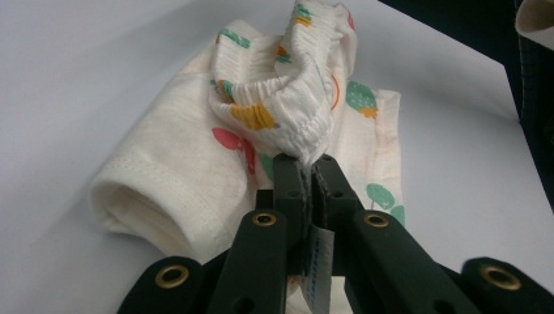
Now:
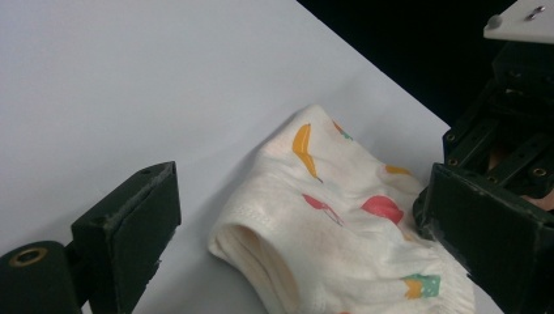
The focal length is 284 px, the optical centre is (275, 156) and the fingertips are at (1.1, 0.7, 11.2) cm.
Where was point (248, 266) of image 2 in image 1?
[161, 232]
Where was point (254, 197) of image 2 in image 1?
[138, 142]
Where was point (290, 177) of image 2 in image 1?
[196, 106]
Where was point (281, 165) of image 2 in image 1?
[187, 91]
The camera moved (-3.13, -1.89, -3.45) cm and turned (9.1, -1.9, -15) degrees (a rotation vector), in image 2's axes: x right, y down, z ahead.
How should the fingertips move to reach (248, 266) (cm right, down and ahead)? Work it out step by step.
Same point in image 1: (161, 232)
Lens distortion: small
Without the rotation = (161, 232) rotated by (-9.1, 1.9, 15) degrees = (144, 248)
Parallax in x = 144 - 248 = -104 px
Pixels from centre = 144 - 275 = -131 px
Depth = (focal length · move right - pixels from centre · move ahead) / parallax = (284 · (-3.13) - (-131) · (-3.45)) / (-104) = (-888.92 - 451.95) / (-104) = -1340.87 / (-104) = 12.9 cm
Right of the camera = (x - centre x) · depth / focal length = (248 - 275) · 12.9 / 284 = -1.2 cm
Down from the camera = (y - centre y) · depth / focal length = (266 - 156) · 12.9 / 284 = 5.0 cm
From the fingertips = (right, down, depth) - fingertips = (-1.2, 5.0, 12.9) - (1.1, 0.7, 11.2) = (-2.3, 4.3, 1.7) cm
Between the fingers? no
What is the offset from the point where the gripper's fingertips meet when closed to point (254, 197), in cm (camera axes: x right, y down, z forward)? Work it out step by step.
Same point in image 1: (138, 142)
Lens distortion: small
Without the rotation = (138, 142) rotated by (-9.1, 1.9, 15) degrees = (152, 153)
Parallax in x = 152 - 254 = -102 px
Pixels from centre = 152 - 275 = -123 px
Depth = (focal length · move right - pixels from centre · move ahead) / parallax = (284 · (-3.13) - (-123) · (-3.45)) / (-102) = (-888.92 - 424.35) / (-102) = -1313.27 / (-102) = 12.9 cm
Right of the camera = (x - centre x) · depth / focal length = (254 - 275) · 12.9 / 284 = -1.0 cm
Down from the camera = (y - centre y) · depth / focal length = (197 - 156) · 12.9 / 284 = 1.9 cm
From the fingertips = (right, down, depth) - fingertips = (-1.0, 1.9, 12.9) - (1.1, 0.7, 11.2) = (-2.1, 1.2, 1.7) cm
Between the fingers? maybe
